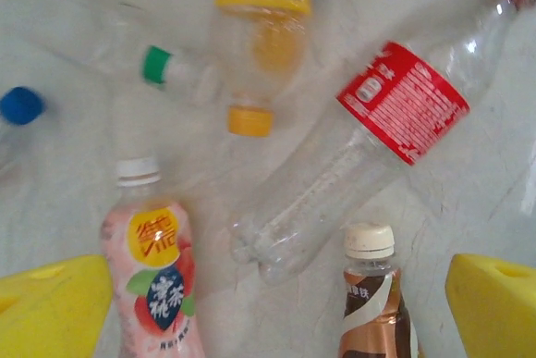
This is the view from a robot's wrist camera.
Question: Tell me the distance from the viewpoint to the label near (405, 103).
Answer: 18.9 cm

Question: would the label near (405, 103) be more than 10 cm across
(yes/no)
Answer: no

